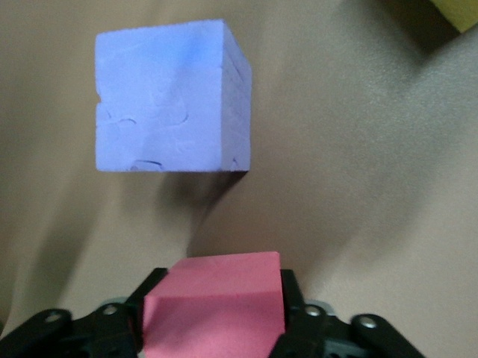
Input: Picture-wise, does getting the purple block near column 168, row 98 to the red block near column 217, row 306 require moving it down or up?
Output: down
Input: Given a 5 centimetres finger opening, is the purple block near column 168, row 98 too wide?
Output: Yep
